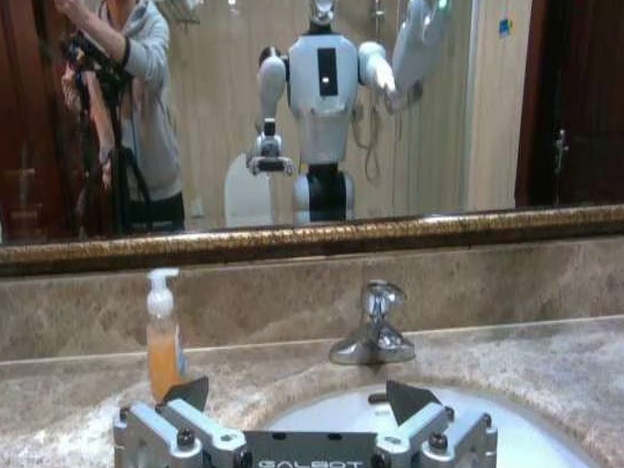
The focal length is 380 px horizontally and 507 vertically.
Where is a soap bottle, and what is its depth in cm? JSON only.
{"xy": [162, 333], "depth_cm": 55.8}
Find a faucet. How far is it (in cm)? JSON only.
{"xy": [375, 342], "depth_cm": 66.0}
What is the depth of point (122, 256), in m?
0.634
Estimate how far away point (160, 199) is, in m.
1.570
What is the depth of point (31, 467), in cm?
45.6
